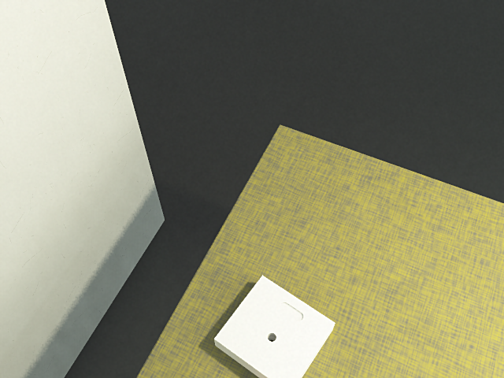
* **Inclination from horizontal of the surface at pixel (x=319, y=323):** 0°
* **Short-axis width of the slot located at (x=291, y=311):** 14 mm
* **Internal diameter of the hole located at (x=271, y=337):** 13 mm
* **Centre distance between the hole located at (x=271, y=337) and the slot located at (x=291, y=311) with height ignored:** 48 mm
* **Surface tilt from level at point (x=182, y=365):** 0°
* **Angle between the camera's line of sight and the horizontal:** 57°
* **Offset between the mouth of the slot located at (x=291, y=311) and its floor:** 3 mm
